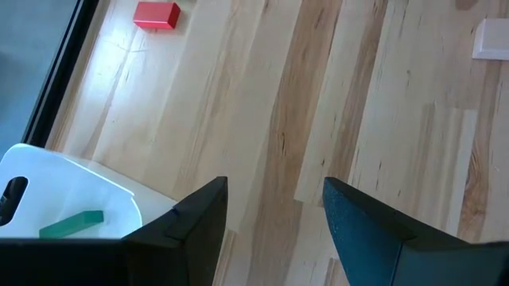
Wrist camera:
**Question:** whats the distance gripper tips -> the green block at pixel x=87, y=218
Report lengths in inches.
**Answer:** about 11.2 inches

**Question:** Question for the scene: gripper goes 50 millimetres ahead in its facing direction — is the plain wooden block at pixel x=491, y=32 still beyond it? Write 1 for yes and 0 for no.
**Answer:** 1

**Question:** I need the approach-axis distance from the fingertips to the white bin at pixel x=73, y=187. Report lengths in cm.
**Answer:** about 19.3 centimetres

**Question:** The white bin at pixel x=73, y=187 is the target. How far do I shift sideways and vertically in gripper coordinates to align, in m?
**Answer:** 0.246 metres left; 0.108 metres down

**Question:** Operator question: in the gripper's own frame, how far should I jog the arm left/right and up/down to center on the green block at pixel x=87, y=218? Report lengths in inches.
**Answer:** 8.1 inches left; 4.9 inches down

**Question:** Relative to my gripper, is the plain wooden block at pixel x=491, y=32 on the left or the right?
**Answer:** right

